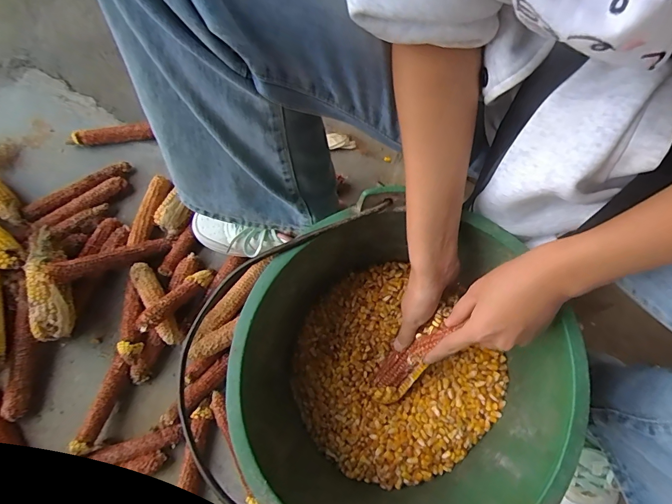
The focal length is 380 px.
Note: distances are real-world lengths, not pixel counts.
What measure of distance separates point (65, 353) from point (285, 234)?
39.5 cm

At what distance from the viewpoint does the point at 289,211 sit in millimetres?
471

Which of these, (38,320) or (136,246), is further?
(136,246)

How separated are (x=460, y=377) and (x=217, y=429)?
34.4cm

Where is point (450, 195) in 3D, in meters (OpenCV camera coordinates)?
(0.101, -0.049, 0.325)

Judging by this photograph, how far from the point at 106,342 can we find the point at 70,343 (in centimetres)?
5.3

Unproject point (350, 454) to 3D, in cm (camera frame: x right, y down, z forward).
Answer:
(1.8, 23.3, 43.7)

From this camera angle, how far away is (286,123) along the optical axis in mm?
350

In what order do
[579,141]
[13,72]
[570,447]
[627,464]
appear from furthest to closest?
[13,72] > [627,464] > [570,447] > [579,141]

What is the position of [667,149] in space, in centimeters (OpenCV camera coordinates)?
(21.8, -6.7, 23.4)

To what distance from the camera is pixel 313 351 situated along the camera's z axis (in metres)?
0.48

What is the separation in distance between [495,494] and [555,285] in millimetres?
198

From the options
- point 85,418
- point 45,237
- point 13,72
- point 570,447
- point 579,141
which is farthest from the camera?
point 13,72

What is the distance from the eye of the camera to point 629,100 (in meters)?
0.23

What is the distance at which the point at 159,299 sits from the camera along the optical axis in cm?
55.7

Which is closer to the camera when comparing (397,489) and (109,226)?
(397,489)

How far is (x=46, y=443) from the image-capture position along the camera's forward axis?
0.58 metres

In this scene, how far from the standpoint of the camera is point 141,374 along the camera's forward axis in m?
0.57

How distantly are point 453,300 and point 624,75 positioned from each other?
235 mm

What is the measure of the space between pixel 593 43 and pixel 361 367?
1.329 ft

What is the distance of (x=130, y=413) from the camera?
57.8 cm

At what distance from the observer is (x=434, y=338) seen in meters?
0.38
